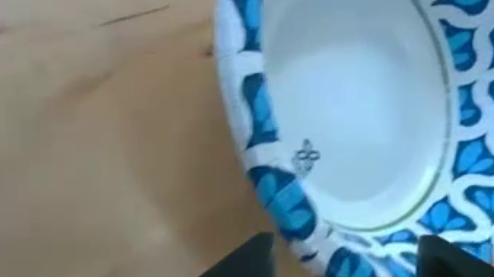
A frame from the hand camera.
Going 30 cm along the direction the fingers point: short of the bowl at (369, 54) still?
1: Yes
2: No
2

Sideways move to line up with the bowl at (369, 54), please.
Right 1.7 cm

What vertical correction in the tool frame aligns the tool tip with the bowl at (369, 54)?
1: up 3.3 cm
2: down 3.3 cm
1

